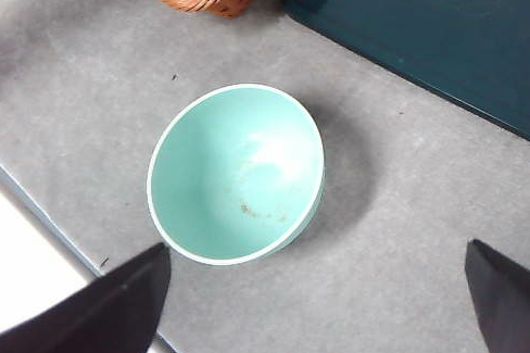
**Distance, please: fingertips to the bowl at (236, 171).**
Approximately 0.249 m

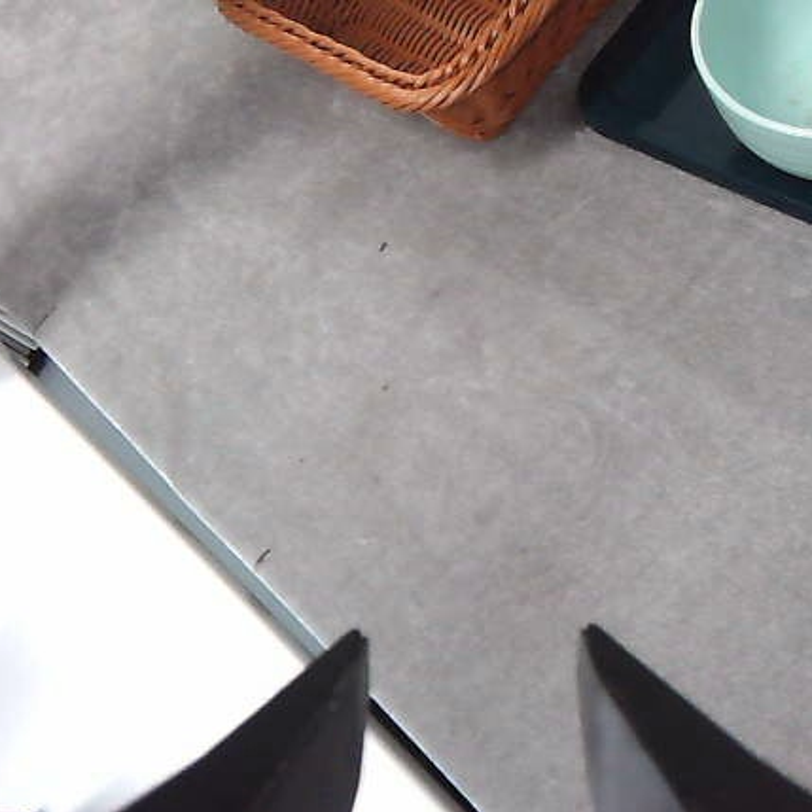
**Distance, please: fingertips to the wicker basket at (460, 61).**
Approximately 0.292 m

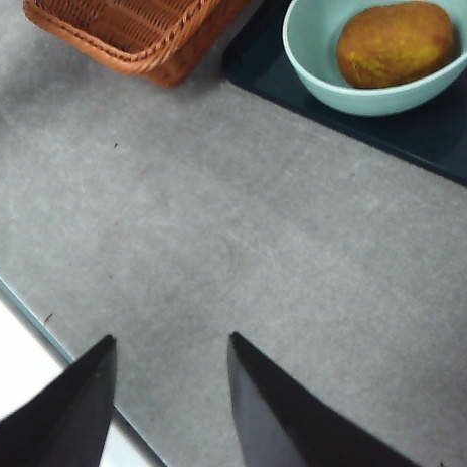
**Distance, please: fingertips to the bowl at (313, 24).**
Approximately 0.289 m

